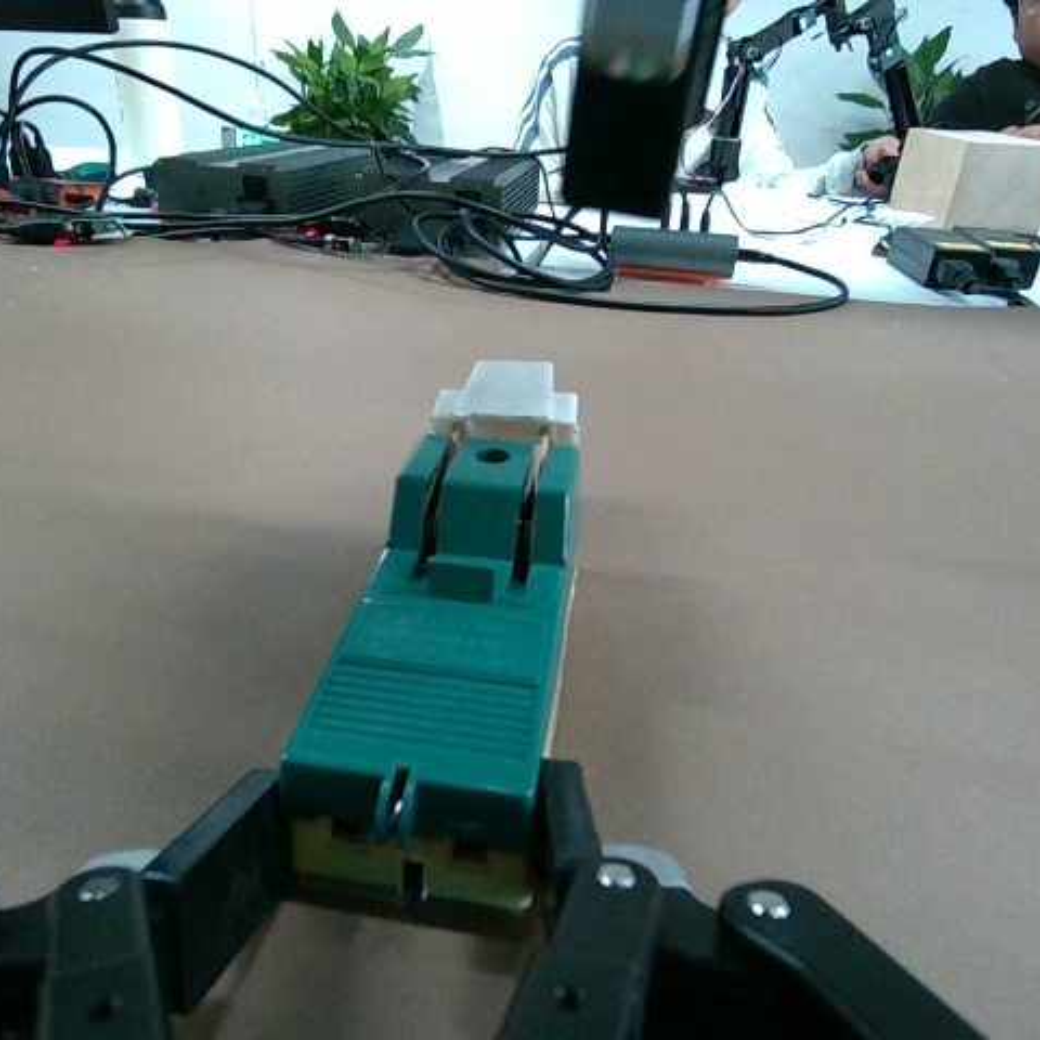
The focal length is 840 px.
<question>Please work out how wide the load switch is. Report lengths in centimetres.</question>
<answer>Approximately 4.4 centimeters.</answer>
